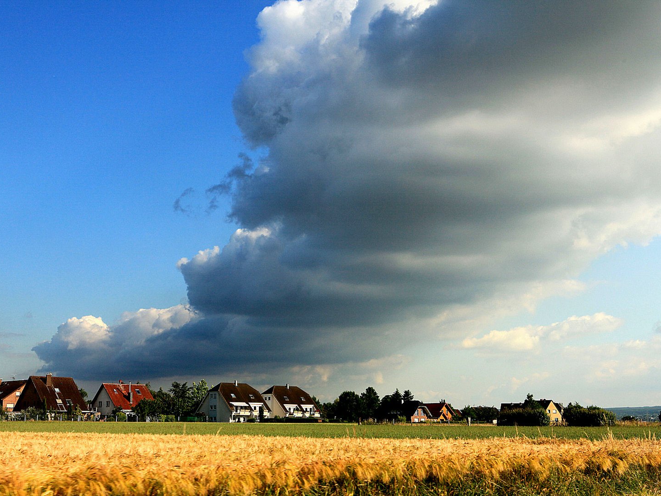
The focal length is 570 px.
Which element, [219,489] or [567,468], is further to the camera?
[567,468]

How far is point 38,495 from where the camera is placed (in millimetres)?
8231

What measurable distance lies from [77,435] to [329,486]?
29.7 m

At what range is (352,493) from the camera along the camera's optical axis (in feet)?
35.5

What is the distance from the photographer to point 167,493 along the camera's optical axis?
905 centimetres

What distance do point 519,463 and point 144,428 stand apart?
4851 centimetres

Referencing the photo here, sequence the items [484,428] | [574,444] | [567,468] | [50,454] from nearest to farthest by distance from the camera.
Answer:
1. [50,454]
2. [567,468]
3. [574,444]
4. [484,428]

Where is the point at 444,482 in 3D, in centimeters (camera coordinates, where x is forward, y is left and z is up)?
(1228, -245, -504)

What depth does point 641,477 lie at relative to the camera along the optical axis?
1590 centimetres

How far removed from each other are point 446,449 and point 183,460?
6.75m

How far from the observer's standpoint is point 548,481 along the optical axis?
13.9 metres

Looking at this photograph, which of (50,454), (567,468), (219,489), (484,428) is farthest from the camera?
(484,428)

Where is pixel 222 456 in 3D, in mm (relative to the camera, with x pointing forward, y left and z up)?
(11292, 2163, -4170)

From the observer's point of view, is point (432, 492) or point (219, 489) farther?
point (432, 492)

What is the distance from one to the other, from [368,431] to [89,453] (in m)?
39.2

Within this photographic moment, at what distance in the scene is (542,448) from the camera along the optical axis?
627 inches

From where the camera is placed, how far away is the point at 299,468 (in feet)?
35.3

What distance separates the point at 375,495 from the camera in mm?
11320

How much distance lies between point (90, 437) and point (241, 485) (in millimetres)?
25296

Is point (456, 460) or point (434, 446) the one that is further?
point (434, 446)

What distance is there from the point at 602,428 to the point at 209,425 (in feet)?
156

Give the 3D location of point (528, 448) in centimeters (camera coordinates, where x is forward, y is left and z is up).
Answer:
(1549, -534, -544)

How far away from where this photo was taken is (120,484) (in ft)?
29.2
